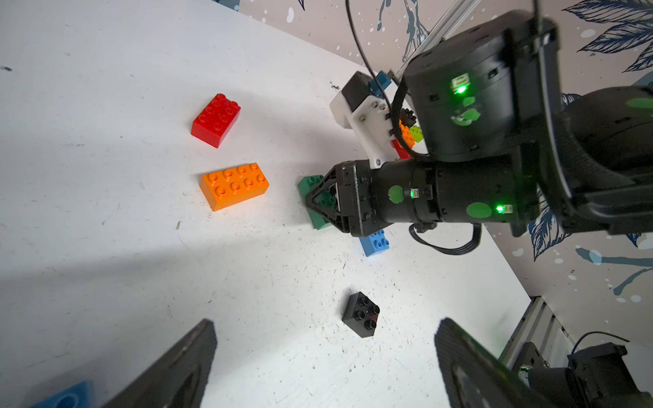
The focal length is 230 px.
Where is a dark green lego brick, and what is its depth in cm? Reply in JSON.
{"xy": [309, 182], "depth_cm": 30.1}
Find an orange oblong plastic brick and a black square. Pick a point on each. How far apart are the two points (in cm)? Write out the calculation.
Orange oblong plastic brick: pixel (230, 186), depth ~ 23.8 cm
Black square: pixel (361, 312), depth ~ 24.8 cm
Difference across the image ~ 18.8 cm
Depth difference = 24.8 - 23.8 = 1.0 cm
Straight-line distance = sqrt(difference across the image**2 + depth difference**2) = sqrt(18.8**2 + 1.0**2) = 18.8 cm
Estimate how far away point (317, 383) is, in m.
0.212
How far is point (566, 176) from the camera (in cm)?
12.9
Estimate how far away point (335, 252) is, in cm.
29.5
